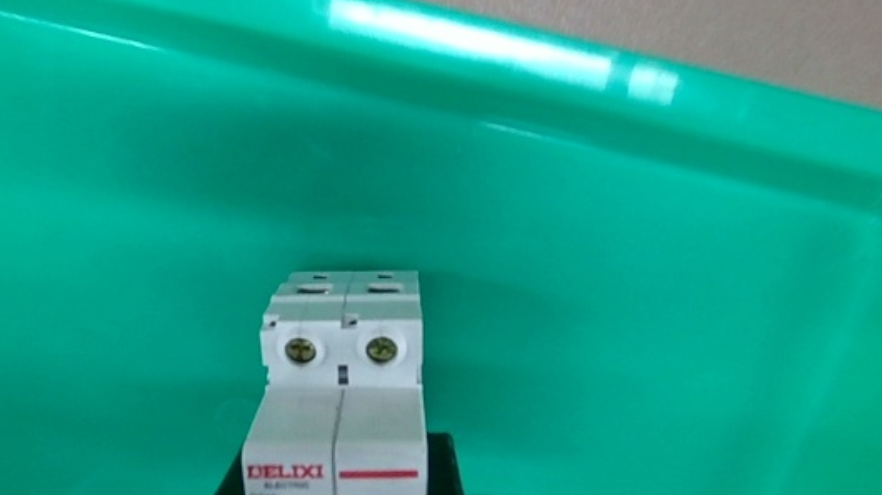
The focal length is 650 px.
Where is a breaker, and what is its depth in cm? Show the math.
Pixel: (335, 447)
Edges: (242, 450), (425, 450)
Apparent size = 425 − 242 = 183 px
True size ≈ 3.6 cm
Depth = focal length × true size / apparent size = 650 × 3.6 / 183 = 12.8 cm
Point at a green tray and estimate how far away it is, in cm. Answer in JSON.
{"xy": [112, 130], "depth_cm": 18.5}
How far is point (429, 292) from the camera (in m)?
0.192
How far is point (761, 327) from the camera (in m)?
0.189
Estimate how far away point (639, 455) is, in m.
0.202
